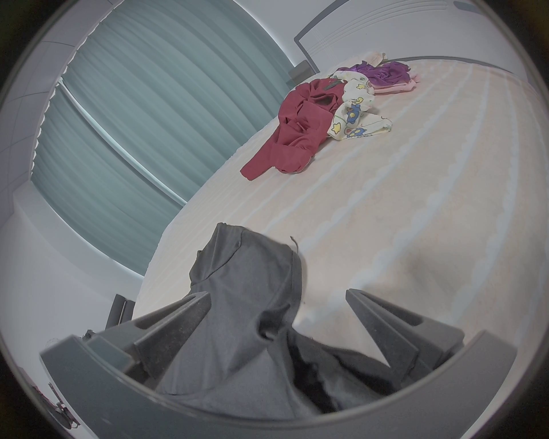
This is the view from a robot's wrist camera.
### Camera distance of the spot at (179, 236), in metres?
around 0.675 m

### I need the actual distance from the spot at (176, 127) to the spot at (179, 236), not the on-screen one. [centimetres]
around 111.8 cm

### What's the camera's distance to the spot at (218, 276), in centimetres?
around 24.7 cm

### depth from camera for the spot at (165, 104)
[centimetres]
around 94.0 cm

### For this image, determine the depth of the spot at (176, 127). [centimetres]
around 109.5 cm

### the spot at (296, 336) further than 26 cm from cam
no

